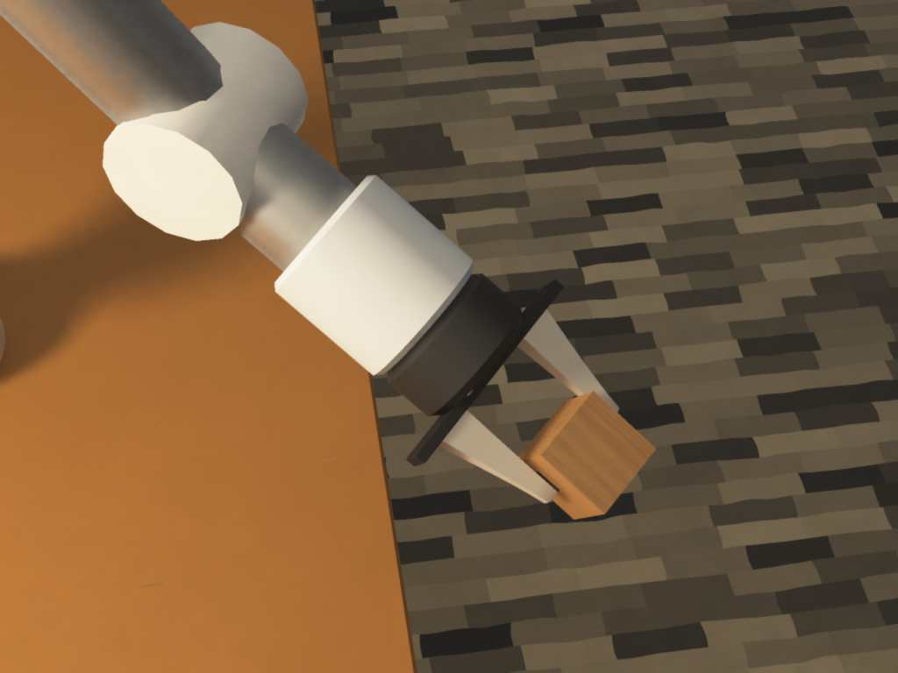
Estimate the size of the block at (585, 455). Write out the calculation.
Real size ≈ 4.5 cm
Edge pixels: (557, 486), (621, 417)
Size in pixels = √((621 − 557)² + (486 − 417)²) = 94 px
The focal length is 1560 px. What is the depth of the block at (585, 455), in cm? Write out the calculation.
Distance = focal length × real size / size in pixels = 1560 × 4.5 / 94 = 74.7 cm
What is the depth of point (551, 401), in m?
1.872
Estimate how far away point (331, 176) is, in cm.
72.6
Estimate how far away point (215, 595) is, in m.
0.810
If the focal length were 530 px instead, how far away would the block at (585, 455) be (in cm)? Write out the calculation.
Distance = focal length × real size / size in pixels = 530 × 4.5 / 94 = 25.4 cm
